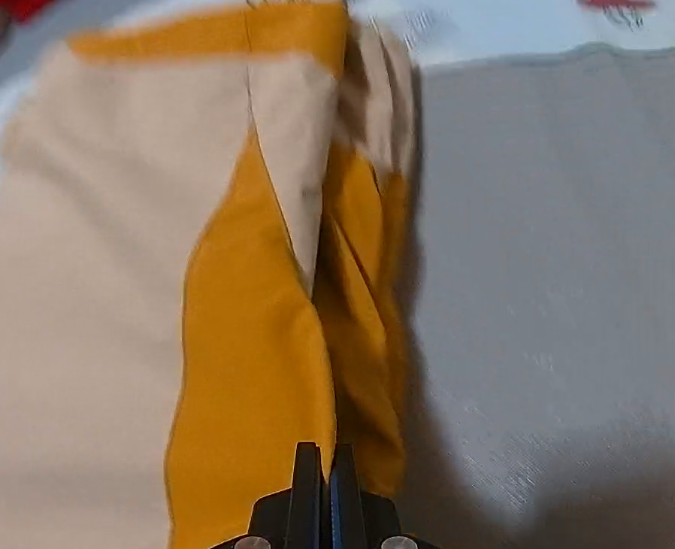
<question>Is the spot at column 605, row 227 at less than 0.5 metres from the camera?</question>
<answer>yes</answer>
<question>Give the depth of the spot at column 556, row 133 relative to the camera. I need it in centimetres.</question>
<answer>25.4 centimetres</answer>
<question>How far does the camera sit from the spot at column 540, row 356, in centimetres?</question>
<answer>20.7 centimetres</answer>
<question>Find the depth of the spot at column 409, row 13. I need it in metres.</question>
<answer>0.339 metres</answer>
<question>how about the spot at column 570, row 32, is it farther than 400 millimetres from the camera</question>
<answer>no</answer>
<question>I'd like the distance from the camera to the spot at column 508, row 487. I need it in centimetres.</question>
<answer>18.6 centimetres</answer>
